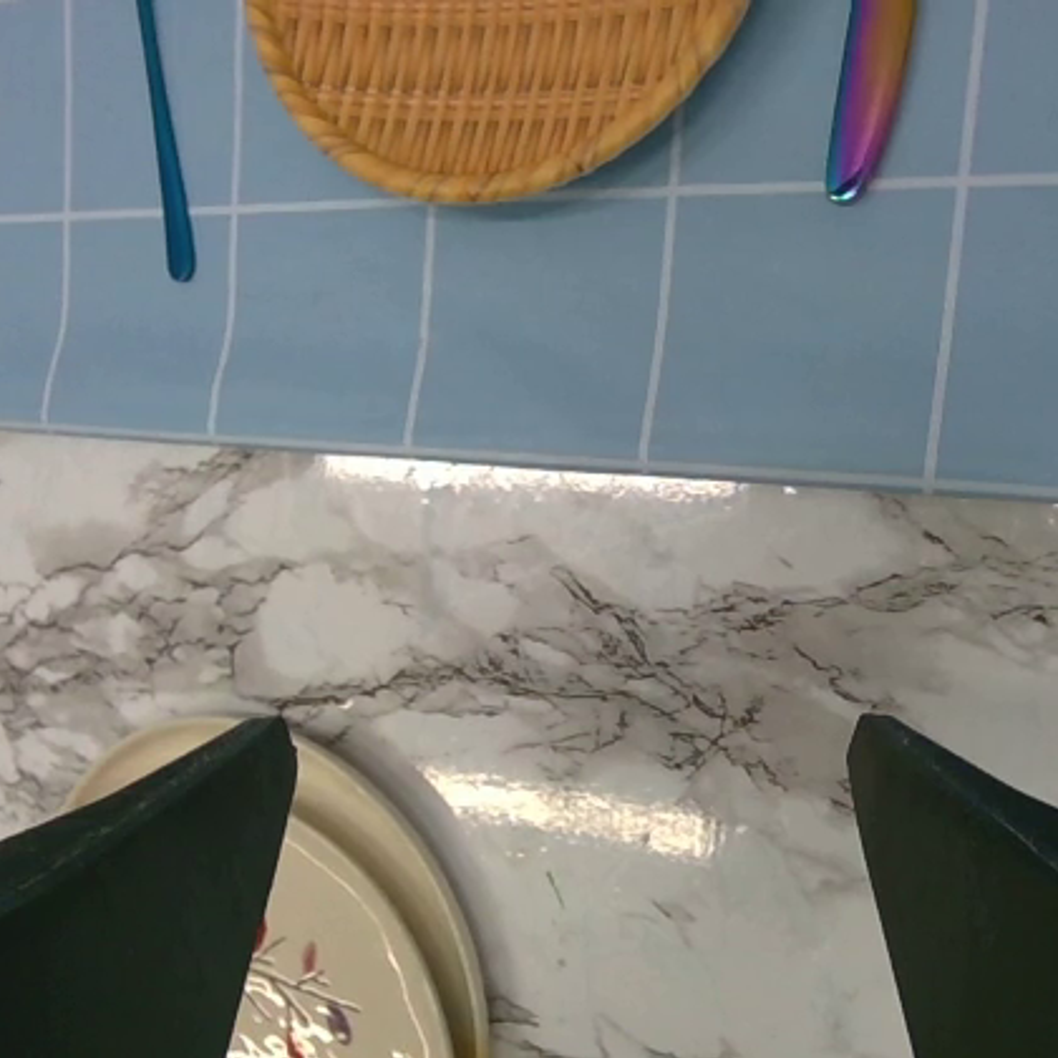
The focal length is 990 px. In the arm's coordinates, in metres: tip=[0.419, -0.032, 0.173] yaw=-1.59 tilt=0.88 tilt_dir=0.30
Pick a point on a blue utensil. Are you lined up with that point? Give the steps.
Blue utensil: pixel (177, 212)
Where the gripper would land if lowered vertically: (778, 648)
Gap right in the image ≈ -0.218 m
Gap up in the image ≈ 0.157 m
Image right, in the arm's axes = (cos(yaw), sin(yaw)) = (cos(-1.59), sin(-1.59)) = (-0.019, -1.000)
Image up, in the arm's axes = (-sin(yaw), cos(yaw)) = (1.000, -0.019)
Move = gap right × image right + gap up × image up = -0.218 × (-0.019, -1.000) + 0.157 × (1.000, -0.019) = (0.161, 0.215) m
New position = tip + move = (0.419, -0.032) + (0.161, 0.215) = (0.580, 0.183) m
Distance to move = √(0.161² + 0.215²) = 0.269 m
Lined up (within 0.02 m)? 0.269 ≥ 0.02, so no
